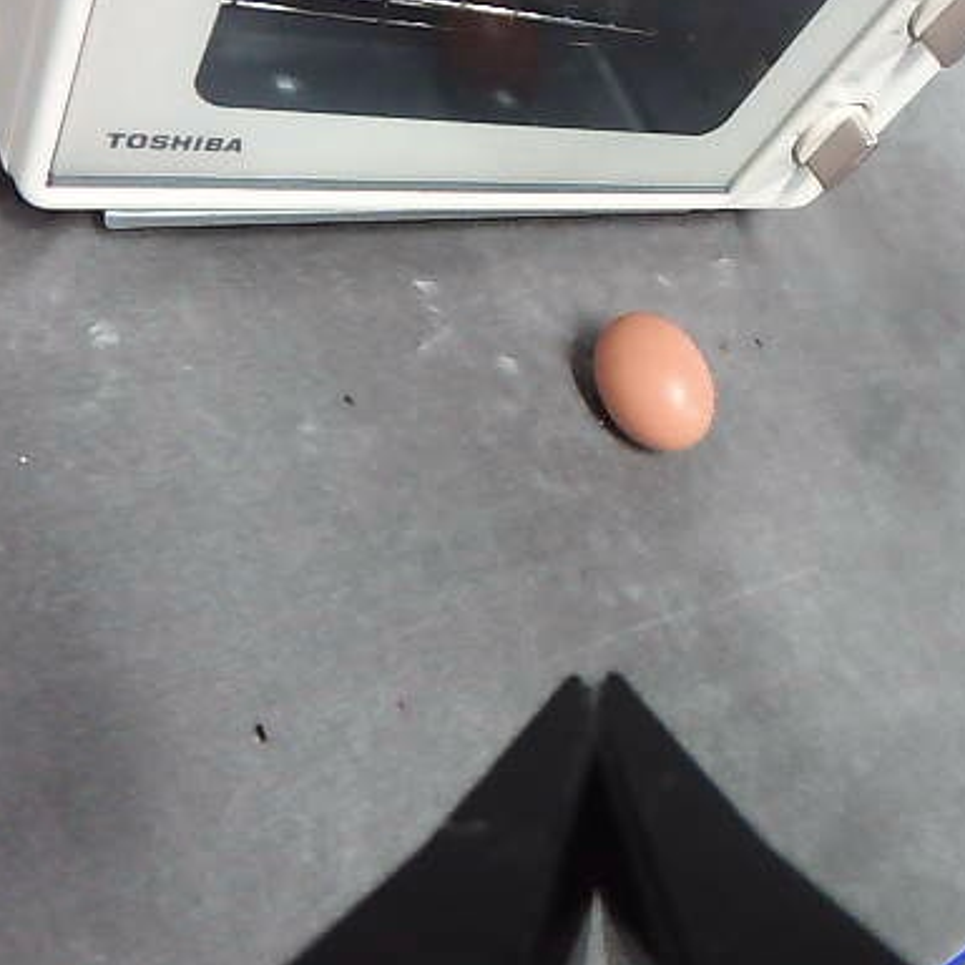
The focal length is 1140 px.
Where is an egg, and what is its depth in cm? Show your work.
Position in the image: (654, 378)
Opposite edges: (654, 315), (654, 448)
Apparent span = 448 - 315 = 133 px
Actual span ~ 5.3 cm
Distance = focal length * actual span / apparent span = 1140 * 5.3 / 133 = 45.4 cm
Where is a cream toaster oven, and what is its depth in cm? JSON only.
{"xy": [234, 26], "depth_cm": 31.7}
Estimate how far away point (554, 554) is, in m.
0.409
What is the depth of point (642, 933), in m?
0.082
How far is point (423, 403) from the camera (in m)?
0.414
